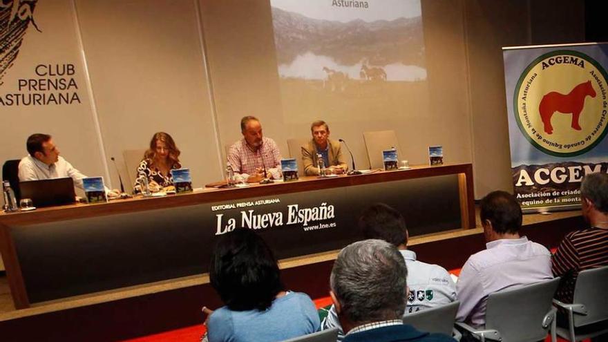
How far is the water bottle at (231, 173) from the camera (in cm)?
294.7
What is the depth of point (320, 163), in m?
3.14
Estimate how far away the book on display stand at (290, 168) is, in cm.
294.9
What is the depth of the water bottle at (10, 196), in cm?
240.6
